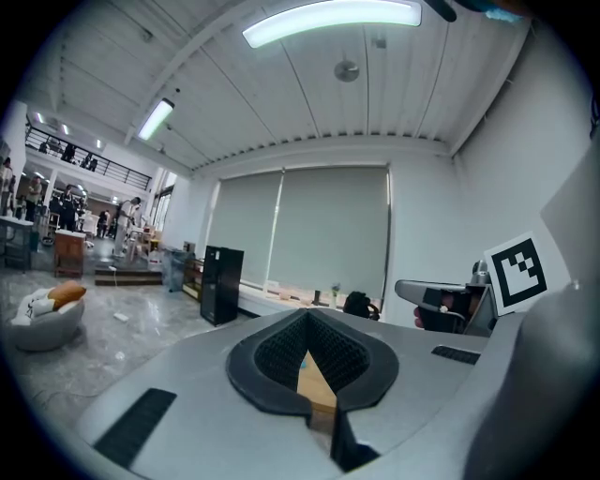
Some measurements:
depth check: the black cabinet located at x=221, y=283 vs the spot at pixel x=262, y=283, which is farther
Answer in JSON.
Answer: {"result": "spot at pixel x=262, y=283"}
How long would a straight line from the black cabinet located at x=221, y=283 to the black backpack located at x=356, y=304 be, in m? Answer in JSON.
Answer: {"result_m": 1.66}
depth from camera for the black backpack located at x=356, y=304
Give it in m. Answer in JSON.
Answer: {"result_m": 1.49}
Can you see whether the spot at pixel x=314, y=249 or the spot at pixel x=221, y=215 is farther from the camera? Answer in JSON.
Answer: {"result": "spot at pixel x=221, y=215"}
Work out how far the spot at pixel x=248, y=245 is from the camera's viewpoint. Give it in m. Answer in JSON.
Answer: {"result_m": 2.40}
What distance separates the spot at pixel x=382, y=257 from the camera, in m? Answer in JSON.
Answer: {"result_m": 1.71}
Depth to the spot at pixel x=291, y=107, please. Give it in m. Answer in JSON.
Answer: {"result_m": 1.39}
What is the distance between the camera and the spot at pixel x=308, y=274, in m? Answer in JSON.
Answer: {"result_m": 1.98}
